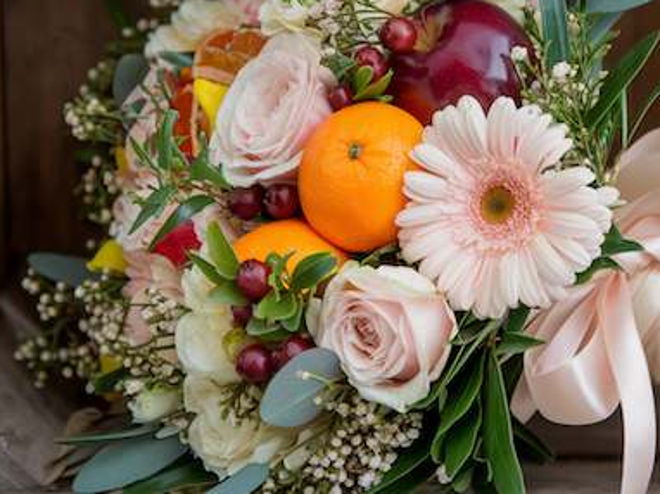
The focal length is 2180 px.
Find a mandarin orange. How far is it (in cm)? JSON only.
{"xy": [358, 175], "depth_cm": 90.4}
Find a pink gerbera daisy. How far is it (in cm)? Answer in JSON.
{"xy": [500, 208], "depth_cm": 90.8}
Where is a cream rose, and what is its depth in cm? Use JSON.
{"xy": [272, 111], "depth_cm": 94.3}
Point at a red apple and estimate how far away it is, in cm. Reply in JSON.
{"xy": [458, 57], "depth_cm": 92.5}
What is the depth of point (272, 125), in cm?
93.1
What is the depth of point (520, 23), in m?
0.96
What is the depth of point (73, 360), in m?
1.06
